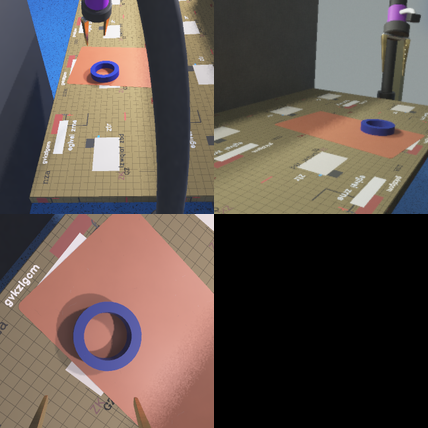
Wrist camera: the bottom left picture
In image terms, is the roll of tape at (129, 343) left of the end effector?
no
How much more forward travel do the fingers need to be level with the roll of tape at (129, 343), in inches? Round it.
7 in
